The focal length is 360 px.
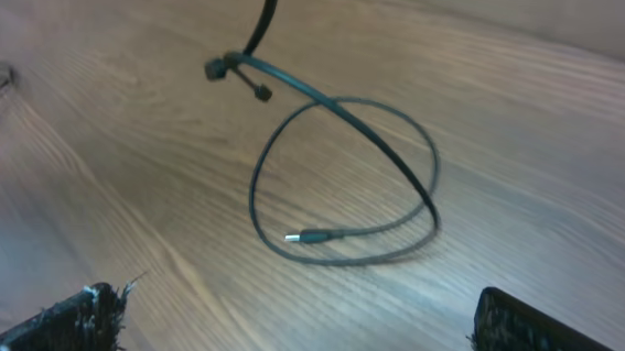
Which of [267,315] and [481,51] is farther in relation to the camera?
[481,51]

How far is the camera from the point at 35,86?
0.522 metres

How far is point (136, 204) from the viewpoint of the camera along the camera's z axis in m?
0.381

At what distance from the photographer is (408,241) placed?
0.294 m

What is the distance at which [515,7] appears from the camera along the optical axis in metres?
0.343

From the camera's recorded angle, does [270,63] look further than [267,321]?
Yes

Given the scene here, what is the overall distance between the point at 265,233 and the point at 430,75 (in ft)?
0.733

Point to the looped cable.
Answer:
(309, 238)

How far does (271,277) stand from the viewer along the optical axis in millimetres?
310

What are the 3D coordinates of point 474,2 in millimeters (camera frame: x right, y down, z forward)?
(165, -177, 365)

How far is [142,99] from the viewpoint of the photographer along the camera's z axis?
44.9cm

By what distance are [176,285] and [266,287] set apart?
0.293 feet

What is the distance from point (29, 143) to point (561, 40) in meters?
0.637

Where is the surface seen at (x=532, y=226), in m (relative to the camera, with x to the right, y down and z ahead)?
(0.168, 0.039, 0.276)

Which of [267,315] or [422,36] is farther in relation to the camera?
[422,36]

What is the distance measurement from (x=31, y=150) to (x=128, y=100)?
15.2 centimetres

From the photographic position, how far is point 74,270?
0.365 metres

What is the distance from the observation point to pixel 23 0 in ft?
2.124
